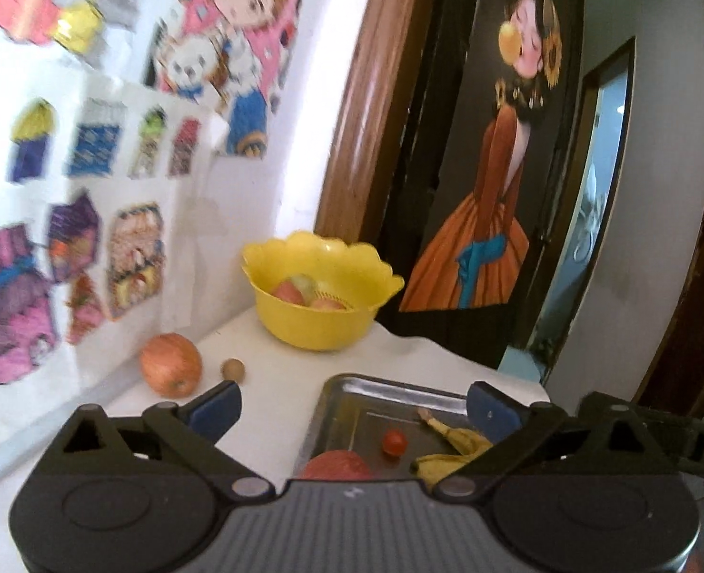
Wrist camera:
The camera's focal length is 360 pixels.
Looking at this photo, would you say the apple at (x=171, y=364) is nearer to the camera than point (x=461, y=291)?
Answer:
yep
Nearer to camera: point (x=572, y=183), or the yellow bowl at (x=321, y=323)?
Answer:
the yellow bowl at (x=321, y=323)
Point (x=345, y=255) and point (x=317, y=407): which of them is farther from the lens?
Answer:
point (x=345, y=255)
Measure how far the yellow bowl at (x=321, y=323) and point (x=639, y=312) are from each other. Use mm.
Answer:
1128 mm
